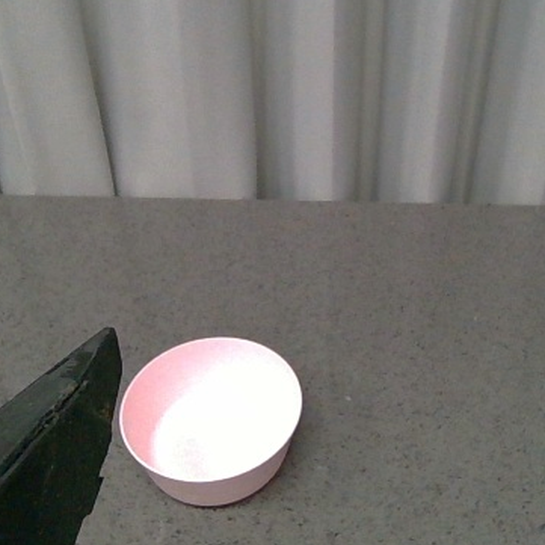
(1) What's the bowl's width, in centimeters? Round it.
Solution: That'd be about 12 cm.
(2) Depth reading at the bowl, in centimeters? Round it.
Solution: It's 45 cm away.
